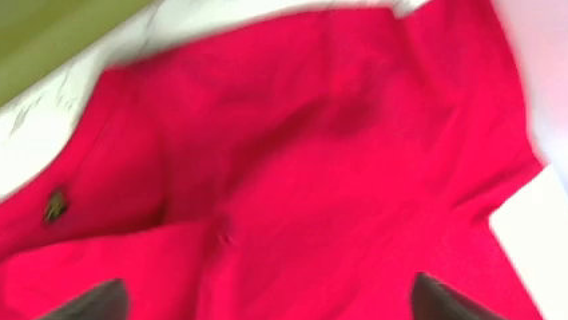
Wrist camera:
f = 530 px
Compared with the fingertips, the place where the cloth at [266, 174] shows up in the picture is higher.
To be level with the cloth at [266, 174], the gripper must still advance 158 mm.
